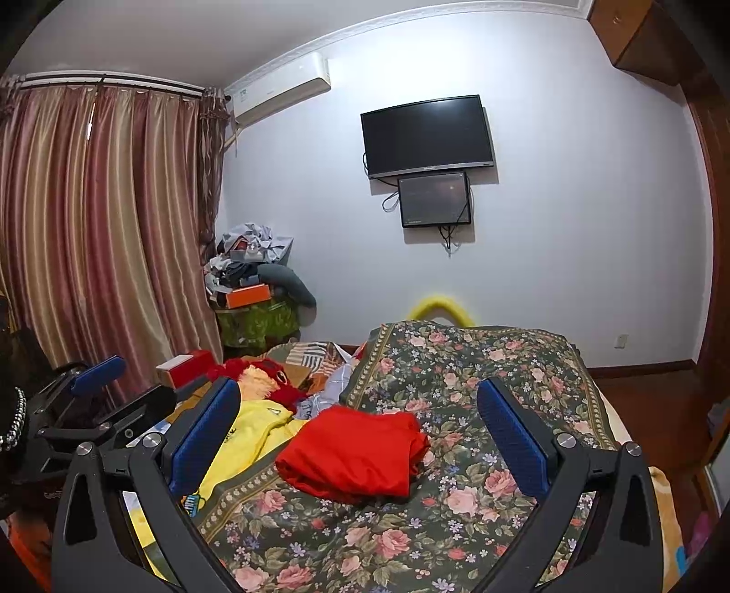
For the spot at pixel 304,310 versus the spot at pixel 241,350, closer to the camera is the spot at pixel 241,350.
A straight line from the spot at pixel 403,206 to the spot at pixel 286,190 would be 0.89 m long.
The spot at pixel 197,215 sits 1.85 m from the camera.
